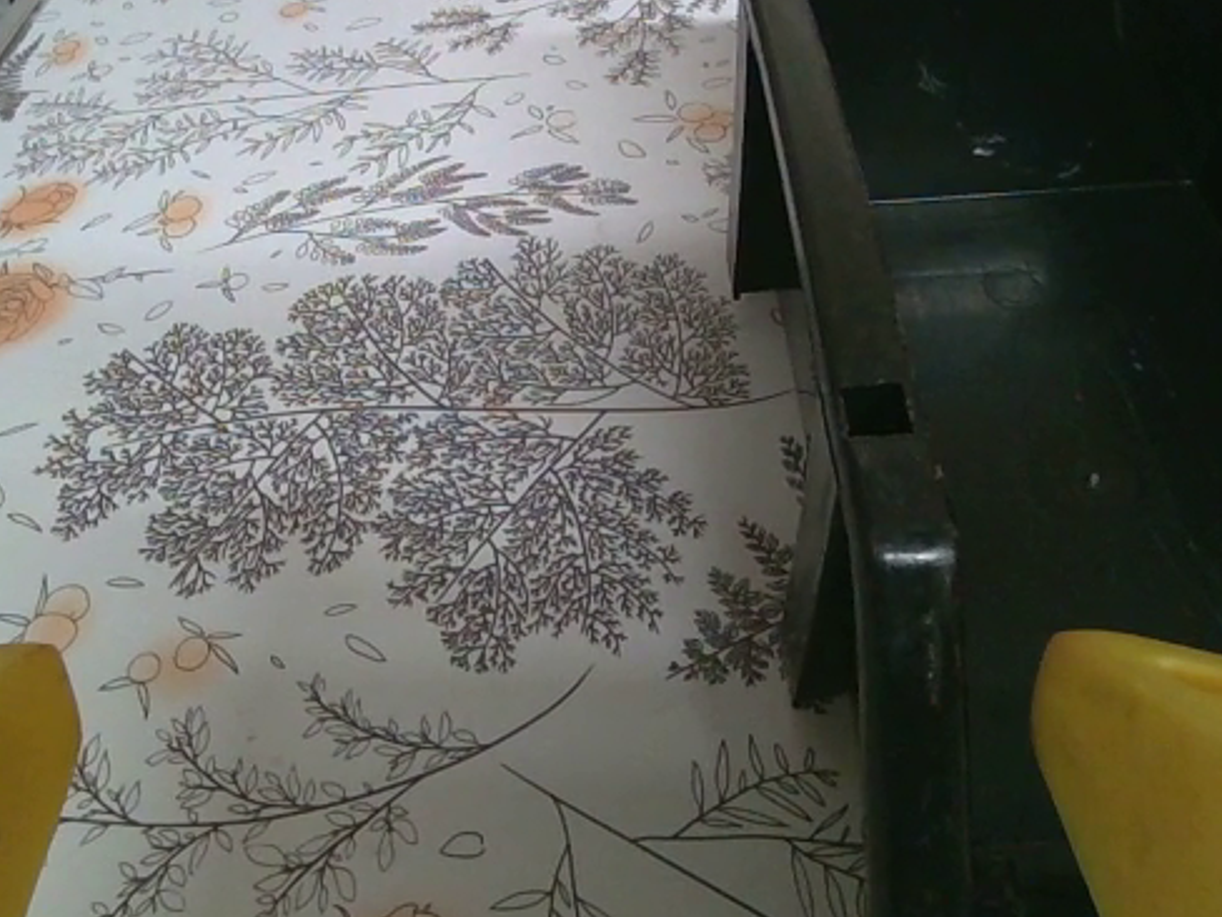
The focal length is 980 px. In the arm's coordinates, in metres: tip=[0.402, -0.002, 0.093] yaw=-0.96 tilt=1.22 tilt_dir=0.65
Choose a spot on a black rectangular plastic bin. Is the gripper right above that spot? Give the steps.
Black rectangular plastic bin: at (1032, 159)
Where the gripper would land: (608, 889)
Error right in the picture ≈ 0.105 m
Error up in the picture ≈ 0.140 m
Picture right, in the arm's axes = (cos(yaw), sin(yaw)) = (cos(-0.96), sin(-0.96)) = (0.574, -0.819)
Picture up, in the arm's axes = (-sin(yaw), cos(yaw)) = (0.819, 0.574)
Move = error right × picture right + error up × picture up = 0.105 × (0.574, -0.819) + 0.140 × (0.819, 0.574) = (0.175, -0.006) m
Target = tip + move = (0.402, -0.002) + (0.175, -0.006) = (0.577, -0.008) m
Distance to move = √(0.175² + (-0.006)²) = 0.175 m
Lined up (within 0.02 m)? 0.175 ≥ 0.02, so no
